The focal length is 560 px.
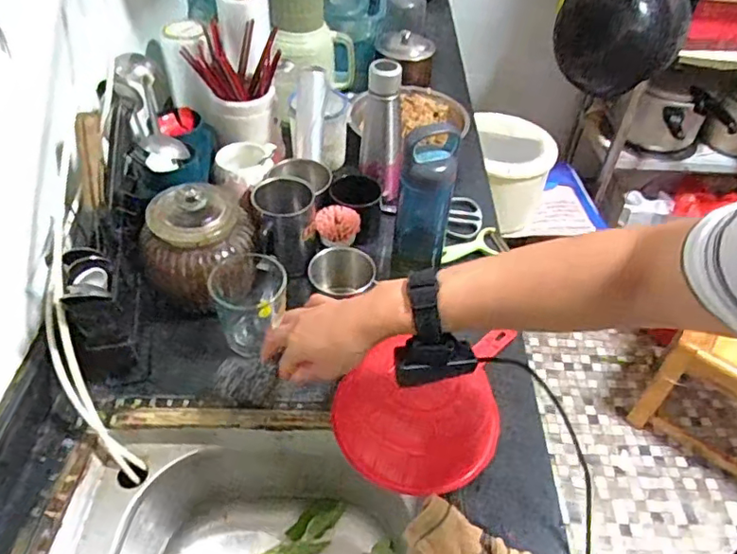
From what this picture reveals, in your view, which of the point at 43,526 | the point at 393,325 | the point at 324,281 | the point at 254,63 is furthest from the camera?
the point at 254,63

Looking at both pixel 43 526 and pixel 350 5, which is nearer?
pixel 43 526

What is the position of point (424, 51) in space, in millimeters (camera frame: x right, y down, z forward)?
(110, -439, 1072)

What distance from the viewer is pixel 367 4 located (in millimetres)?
1237

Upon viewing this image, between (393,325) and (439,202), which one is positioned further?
(439,202)

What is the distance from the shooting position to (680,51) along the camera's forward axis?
128.3cm

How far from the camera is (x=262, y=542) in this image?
71.5 centimetres

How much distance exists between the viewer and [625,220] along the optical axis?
167.2 centimetres

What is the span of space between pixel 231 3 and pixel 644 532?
4.758 ft

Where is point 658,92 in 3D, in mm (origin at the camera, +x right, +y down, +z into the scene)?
(789, -501, 1463)

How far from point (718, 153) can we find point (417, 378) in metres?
1.475

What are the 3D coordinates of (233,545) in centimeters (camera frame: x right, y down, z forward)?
(-16.4, 32.8, 70.7)

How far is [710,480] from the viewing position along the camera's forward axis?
55.67 inches

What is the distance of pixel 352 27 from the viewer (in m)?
1.080

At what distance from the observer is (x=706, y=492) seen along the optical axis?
1395 millimetres

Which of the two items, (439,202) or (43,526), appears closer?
(43,526)

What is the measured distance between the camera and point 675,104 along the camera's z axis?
146.0 cm

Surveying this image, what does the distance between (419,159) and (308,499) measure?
45.2 centimetres

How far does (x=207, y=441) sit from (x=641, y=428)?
1267mm

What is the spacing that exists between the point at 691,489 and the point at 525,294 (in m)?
1.293

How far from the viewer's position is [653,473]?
56.62 inches

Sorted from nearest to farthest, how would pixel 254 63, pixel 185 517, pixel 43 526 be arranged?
1. pixel 43 526
2. pixel 185 517
3. pixel 254 63

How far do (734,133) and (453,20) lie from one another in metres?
0.844
